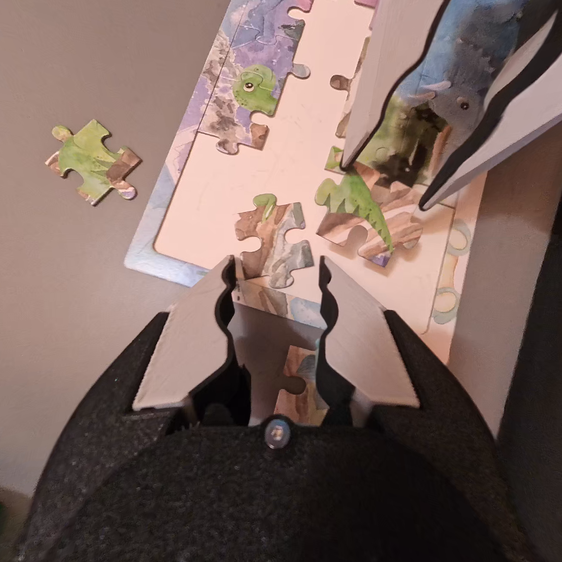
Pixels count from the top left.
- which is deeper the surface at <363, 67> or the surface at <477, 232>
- The surface at <477, 232>.
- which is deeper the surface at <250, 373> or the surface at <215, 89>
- The surface at <215, 89>.
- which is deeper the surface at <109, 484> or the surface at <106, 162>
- The surface at <106, 162>.
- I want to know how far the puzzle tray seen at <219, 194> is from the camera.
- 163mm.
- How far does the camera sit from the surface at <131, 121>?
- 169mm.
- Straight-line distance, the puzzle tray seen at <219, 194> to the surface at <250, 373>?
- 121mm.
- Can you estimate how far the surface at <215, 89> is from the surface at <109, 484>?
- 220mm.
